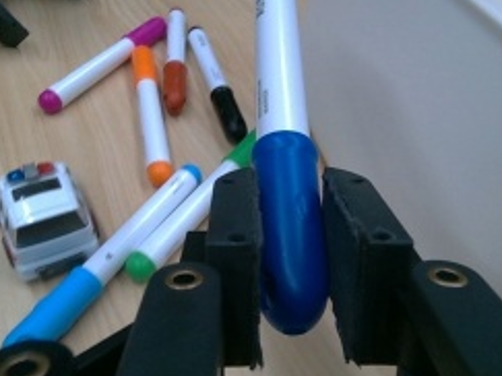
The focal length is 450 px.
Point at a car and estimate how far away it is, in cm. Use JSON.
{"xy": [44, 217], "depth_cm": 19.7}
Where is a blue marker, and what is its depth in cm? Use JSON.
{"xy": [284, 153], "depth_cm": 12.2}
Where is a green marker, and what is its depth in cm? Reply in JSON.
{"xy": [160, 246], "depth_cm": 22.3}
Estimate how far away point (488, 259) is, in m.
0.162
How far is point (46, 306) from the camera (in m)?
0.192
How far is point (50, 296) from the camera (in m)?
0.196
